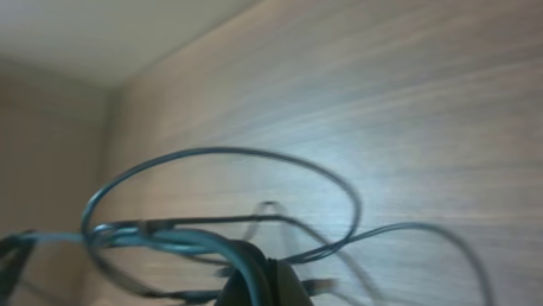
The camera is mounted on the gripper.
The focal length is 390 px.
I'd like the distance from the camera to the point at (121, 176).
about 95.2 cm

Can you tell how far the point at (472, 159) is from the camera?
about 37.7 cm

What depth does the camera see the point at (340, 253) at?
about 46.4 cm

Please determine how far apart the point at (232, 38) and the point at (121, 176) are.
about 47.0 cm

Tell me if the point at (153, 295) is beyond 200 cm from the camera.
no

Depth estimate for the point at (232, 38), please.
about 71.3 cm

